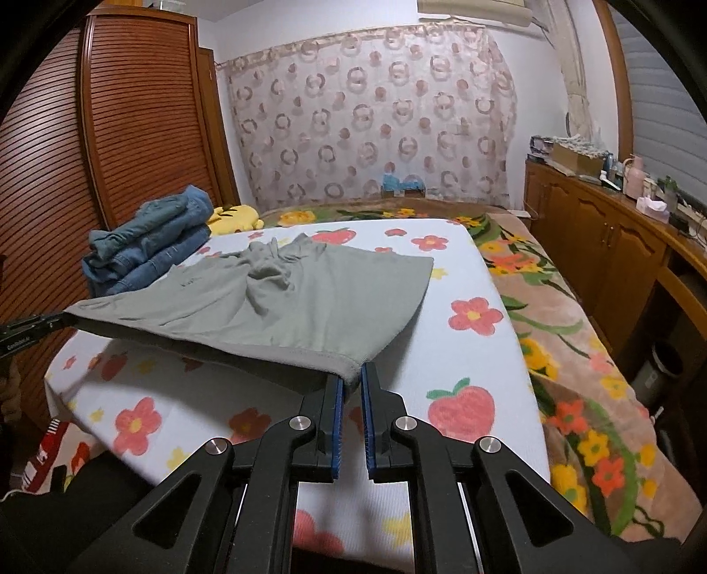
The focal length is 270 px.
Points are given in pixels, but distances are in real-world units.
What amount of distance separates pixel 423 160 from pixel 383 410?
211.8 centimetres

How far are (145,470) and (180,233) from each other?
1.522 ft

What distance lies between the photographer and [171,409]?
0.195 m

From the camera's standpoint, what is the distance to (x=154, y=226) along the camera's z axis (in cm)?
40.1

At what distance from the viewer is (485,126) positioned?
1526 mm

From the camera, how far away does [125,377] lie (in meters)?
0.227

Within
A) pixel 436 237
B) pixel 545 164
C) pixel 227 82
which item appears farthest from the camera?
pixel 227 82

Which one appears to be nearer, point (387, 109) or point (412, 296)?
point (412, 296)

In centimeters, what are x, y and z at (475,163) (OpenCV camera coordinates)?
(92.4, -103.1, 170.6)

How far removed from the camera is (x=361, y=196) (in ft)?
6.833

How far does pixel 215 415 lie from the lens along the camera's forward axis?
0.190m

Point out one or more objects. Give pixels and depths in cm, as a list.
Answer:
- garment (265, 305): 26.0 cm

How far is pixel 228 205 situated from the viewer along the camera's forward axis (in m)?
1.327

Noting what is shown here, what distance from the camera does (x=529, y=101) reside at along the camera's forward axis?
130.8 cm

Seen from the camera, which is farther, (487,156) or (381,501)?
(487,156)

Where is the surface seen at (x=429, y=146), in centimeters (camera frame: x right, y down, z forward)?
(58.8, -115.0, 175.0)

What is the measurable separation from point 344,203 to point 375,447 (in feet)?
5.082

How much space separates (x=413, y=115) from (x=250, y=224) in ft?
4.645
